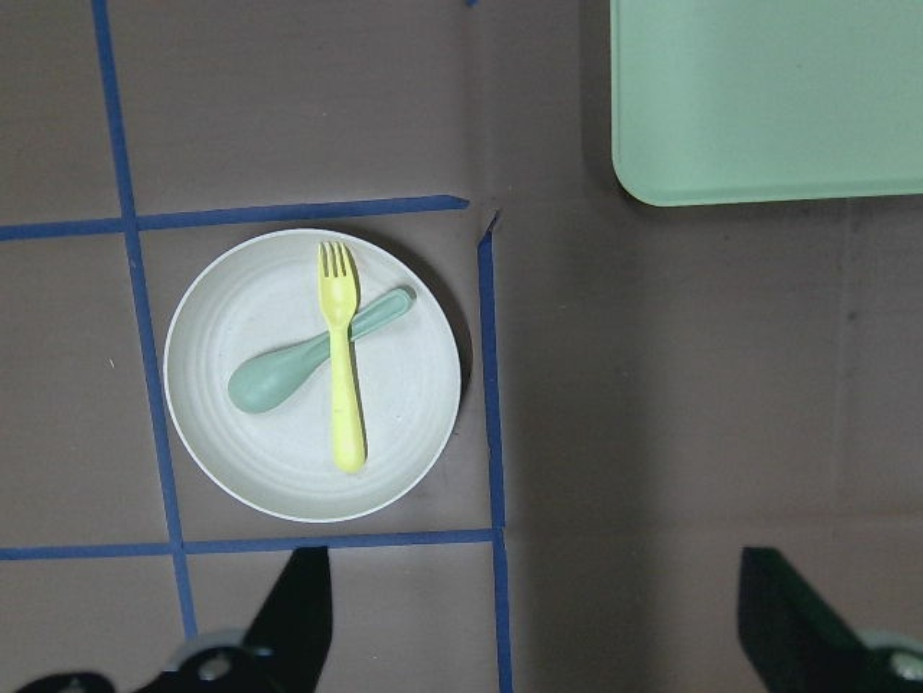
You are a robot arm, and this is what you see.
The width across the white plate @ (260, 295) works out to 7.9 in.
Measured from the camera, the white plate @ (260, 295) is 18.2 in away.
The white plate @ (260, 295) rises 0.6 in from the table.
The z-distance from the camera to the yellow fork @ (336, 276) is 17.7 in.
